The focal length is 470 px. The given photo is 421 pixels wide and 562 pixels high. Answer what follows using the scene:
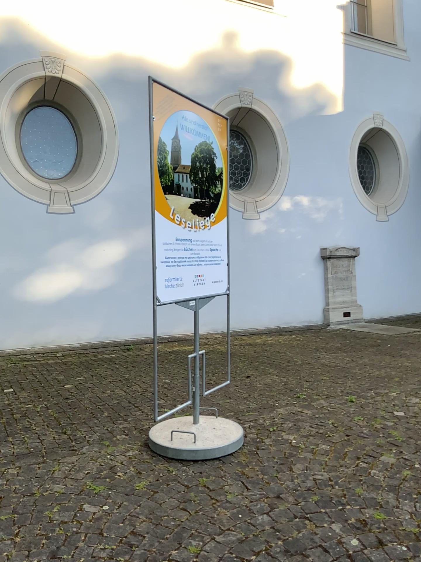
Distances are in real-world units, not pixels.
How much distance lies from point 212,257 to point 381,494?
1.79 m

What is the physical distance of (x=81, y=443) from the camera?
3094 mm

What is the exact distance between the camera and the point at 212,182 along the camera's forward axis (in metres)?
3.31

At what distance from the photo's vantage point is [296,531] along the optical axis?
2105 mm

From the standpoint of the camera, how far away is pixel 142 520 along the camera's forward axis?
219 cm

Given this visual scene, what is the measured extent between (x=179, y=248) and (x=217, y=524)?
1586 millimetres

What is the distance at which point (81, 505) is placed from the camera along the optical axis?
2.31 m

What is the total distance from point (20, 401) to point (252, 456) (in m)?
2.27

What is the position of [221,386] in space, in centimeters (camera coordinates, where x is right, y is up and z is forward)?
(11, -107, 447)

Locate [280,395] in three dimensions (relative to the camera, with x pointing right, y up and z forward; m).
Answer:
(0.64, -1.08, 4.21)

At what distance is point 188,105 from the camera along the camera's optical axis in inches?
116

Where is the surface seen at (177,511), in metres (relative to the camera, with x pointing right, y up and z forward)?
(-0.16, -1.15, 2.27)

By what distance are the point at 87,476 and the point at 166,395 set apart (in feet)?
6.18

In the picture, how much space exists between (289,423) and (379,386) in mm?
1460

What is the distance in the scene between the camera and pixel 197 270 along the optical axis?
318 centimetres

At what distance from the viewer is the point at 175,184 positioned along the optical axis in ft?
9.71

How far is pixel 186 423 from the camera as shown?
125 inches

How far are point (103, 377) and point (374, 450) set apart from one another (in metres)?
2.98
